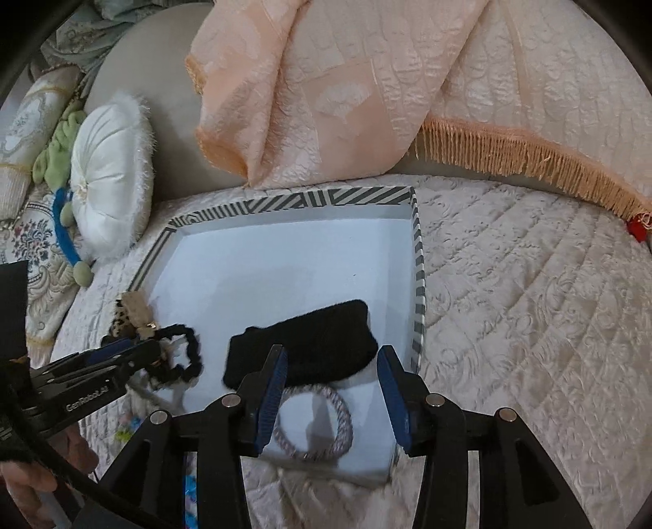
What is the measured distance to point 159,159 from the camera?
40.2cm

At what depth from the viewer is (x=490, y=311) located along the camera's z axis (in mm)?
161

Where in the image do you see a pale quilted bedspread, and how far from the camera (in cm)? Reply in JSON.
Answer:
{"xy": [529, 304], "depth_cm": 15.1}

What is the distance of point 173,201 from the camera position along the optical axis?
1.580 ft

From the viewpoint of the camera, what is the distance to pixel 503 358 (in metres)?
0.140

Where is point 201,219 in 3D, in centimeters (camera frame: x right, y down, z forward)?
(-17.1, -9.3, 30.1)

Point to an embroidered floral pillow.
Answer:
(36, 244)

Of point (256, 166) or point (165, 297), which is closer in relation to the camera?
point (165, 297)

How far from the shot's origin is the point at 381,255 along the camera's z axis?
0.214 metres

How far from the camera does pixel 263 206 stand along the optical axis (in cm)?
26.3

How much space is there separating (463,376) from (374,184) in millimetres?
233

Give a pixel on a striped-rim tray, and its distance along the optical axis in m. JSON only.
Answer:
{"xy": [285, 201], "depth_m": 0.251}

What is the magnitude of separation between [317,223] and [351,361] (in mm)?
165

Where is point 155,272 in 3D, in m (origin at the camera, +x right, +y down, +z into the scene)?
(-0.238, -0.023, 0.288)

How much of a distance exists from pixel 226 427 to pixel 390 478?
11.7 centimetres

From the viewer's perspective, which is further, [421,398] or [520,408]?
[520,408]

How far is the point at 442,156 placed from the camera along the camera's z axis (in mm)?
229

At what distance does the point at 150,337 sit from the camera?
196 millimetres

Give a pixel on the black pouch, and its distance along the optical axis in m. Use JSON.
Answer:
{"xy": [306, 346], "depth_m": 0.151}

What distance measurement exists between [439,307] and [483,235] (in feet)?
0.297

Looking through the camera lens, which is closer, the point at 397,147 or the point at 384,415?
the point at 384,415
